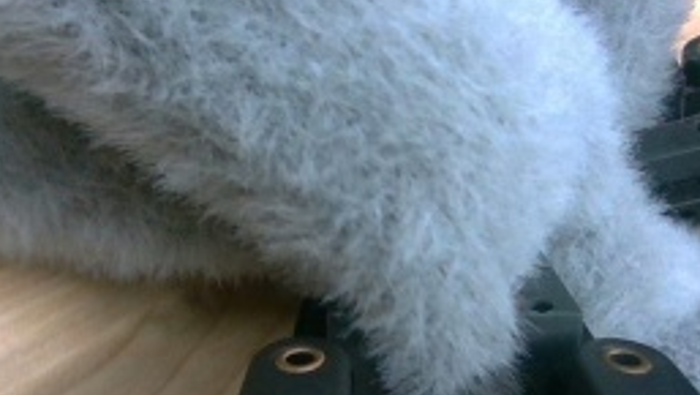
Input: Tell me which of the spot at (44, 31) and the spot at (99, 341) sits nearer to the lens. Tell me briefly.
Output: The nearer one is the spot at (44, 31).
Input: Could you check if the spot at (472, 83) is closer to the camera than 18 centimeters?
Output: yep
Input: What is the depth value of the spot at (6, 216)? Tell me briefly.
Output: About 8.6 centimeters from the camera.
Input: Estimate depth: the spot at (388, 306). Tell me briefly.
Output: Its depth is about 7.9 centimeters.
Input: Camera-to-spot at (412, 69) range? Tell me briefly.
Output: The spot at (412, 69) sits about 8.3 centimeters away.
Input: Judging from the image, how far is the spot at (412, 69) from the spot at (472, 83)? Tell me briefly.
Output: Roughly 1.0 centimeters in a straight line.
Input: Estimate the distance from the camera to the spot at (322, 113). Tell me briefly.
Output: Roughly 7.9 centimeters.
